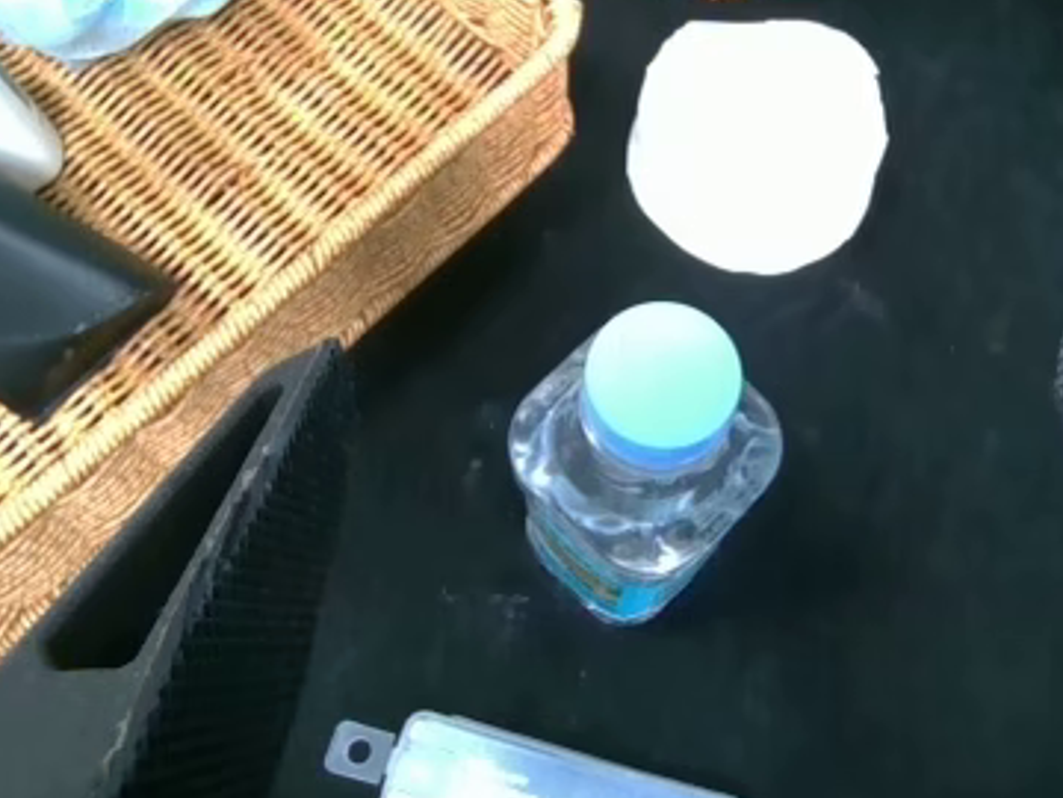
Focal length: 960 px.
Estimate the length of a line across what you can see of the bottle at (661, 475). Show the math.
Physical size ≈ 5.5 cm
Opposite edges: (555, 369), (722, 536)
Apparent size = √((722 − 555)² + (536 − 369)²) = 236 px
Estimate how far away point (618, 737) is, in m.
0.319
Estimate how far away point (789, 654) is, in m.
0.331
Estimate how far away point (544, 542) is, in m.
0.285
